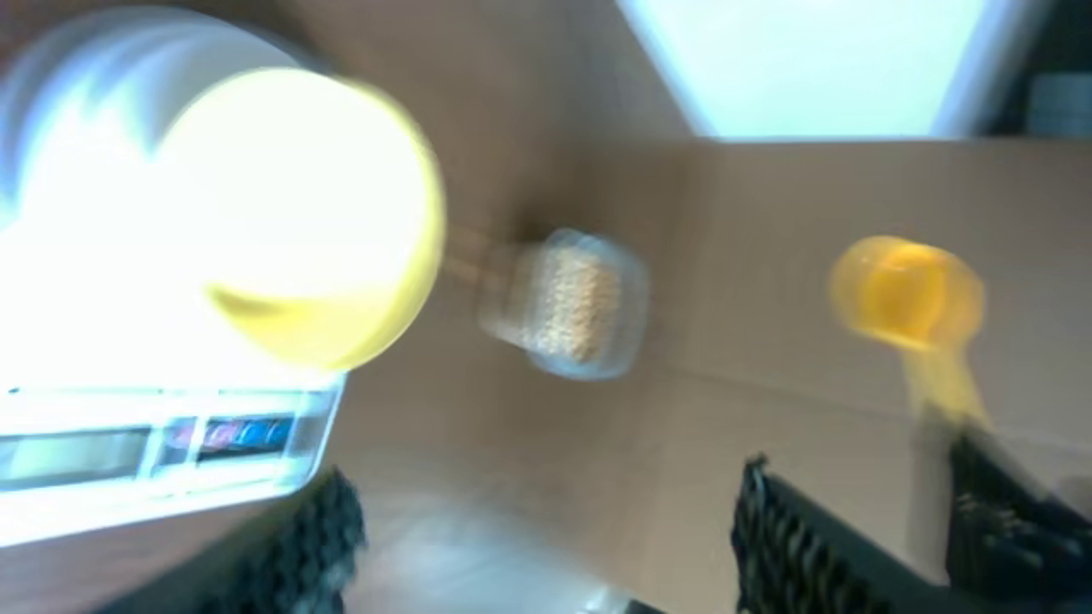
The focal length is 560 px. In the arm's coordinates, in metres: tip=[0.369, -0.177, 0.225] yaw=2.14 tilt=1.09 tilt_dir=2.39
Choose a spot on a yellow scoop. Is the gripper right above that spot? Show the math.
Yellow scoop: pixel (908, 292)
Spot straight below the gripper: (16, 334)
Gap right in the image ≈ 0.314 m
Gap up in the image ≈ -0.011 m (measured in the arm's xy plane; from this camera angle, the point appears above the landing spot)
Image right, in the arm's axes = (cos(yaw), sin(yaw)) = (cos(2.14), sin(2.14)) = (-0.539, 0.842)
Image up, in the arm's axes = (-sin(yaw), cos(yaw)) = (-0.842, -0.539)
Move = gap right * image right + gap up * image up = 0.314 * (-0.539, 0.842) + (-0.011) * (-0.842, -0.539) = (-0.160, 0.270) m
New position = tip + move = (0.369, -0.177) + (-0.160, 0.270) = (0.209, 0.093) m
Length of the move = sqrt((-0.160)^2 + 0.270^2) = 0.314 m
Lined up (within 0.02 m)? 0.314 >= 0.02, so no
